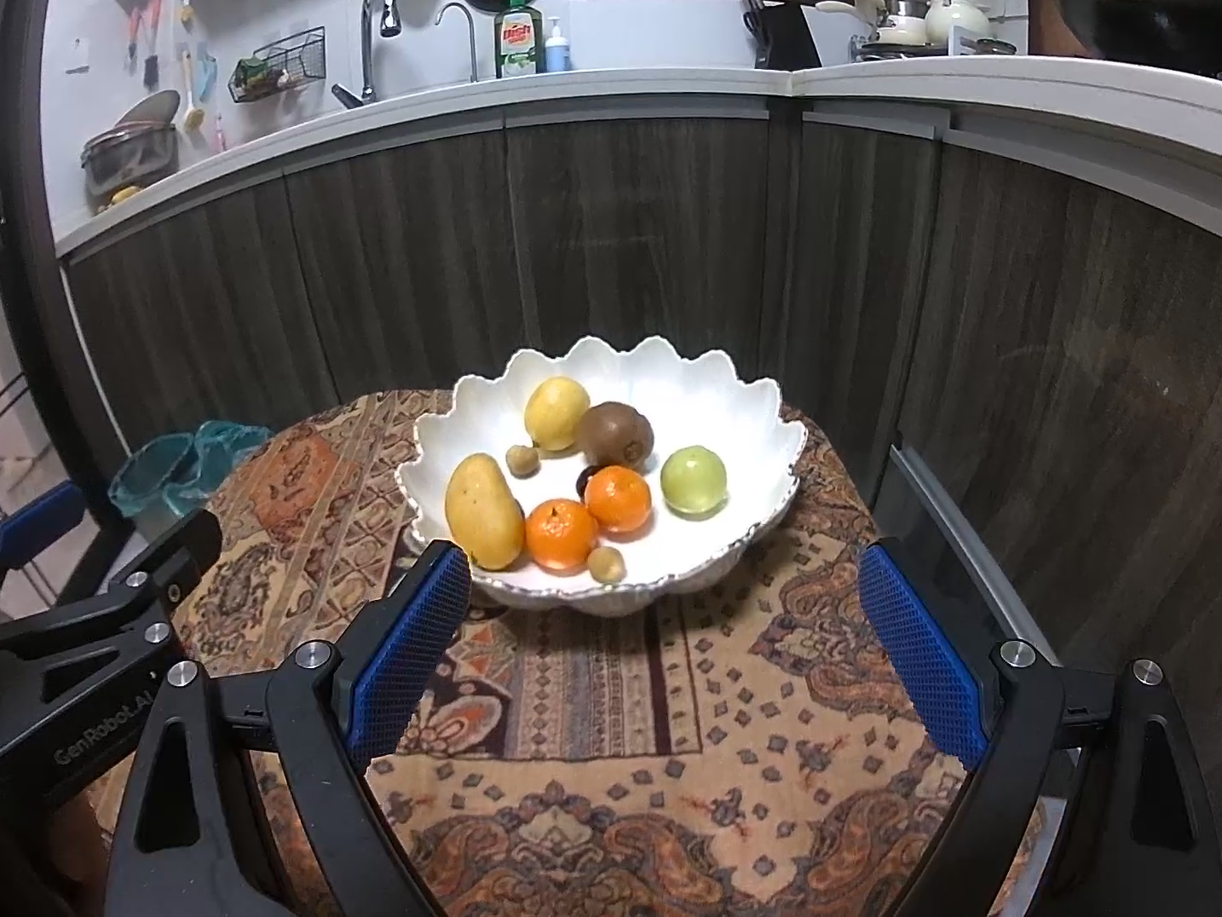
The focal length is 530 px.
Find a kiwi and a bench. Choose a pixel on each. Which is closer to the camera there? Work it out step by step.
Kiwi: at (616, 435), depth ≈ 38.6 cm
Bench: at (741, 728), depth ≈ 23.4 cm
Comparison: 23.4 < 38.6
Closer: bench
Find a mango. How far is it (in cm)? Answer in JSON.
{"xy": [481, 511], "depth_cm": 30.7}
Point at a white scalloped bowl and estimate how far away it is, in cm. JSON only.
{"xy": [715, 398], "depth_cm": 43.8}
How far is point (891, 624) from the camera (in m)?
0.092
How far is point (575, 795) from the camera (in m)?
0.200
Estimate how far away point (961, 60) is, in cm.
29.9
